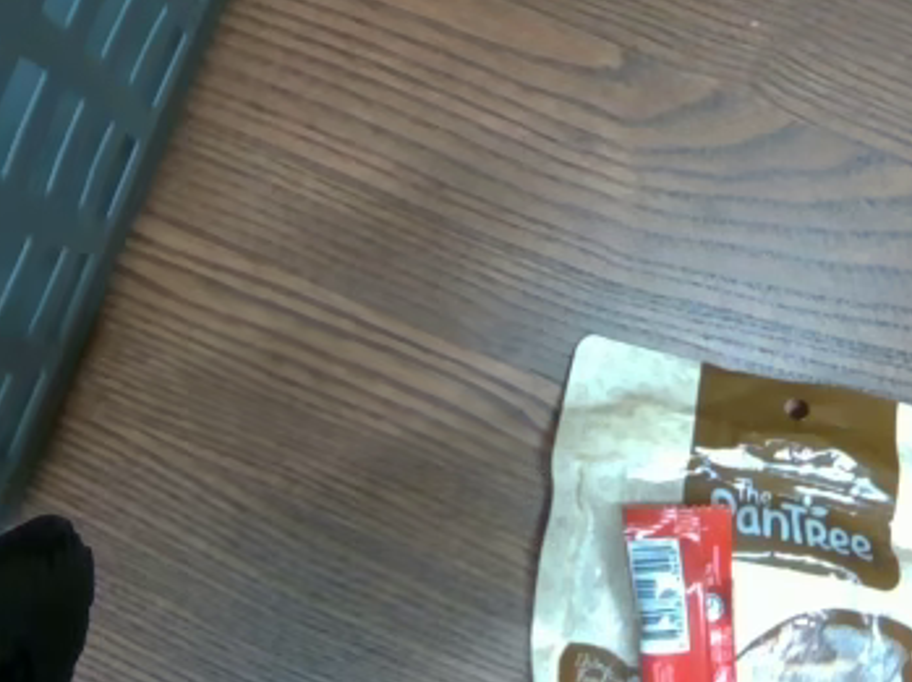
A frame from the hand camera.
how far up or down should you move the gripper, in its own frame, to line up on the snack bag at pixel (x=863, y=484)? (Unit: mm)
It's 114 millimetres down.
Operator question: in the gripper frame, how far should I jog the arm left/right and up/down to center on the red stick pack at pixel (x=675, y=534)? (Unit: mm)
It's 46 millimetres right and 116 millimetres down.
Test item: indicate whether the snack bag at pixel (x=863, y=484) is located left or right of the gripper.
I'd say right.
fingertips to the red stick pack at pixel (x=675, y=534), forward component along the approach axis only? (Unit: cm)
Something like 12.7 centimetres.
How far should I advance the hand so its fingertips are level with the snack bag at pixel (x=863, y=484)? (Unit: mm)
That'd be 147 millimetres.
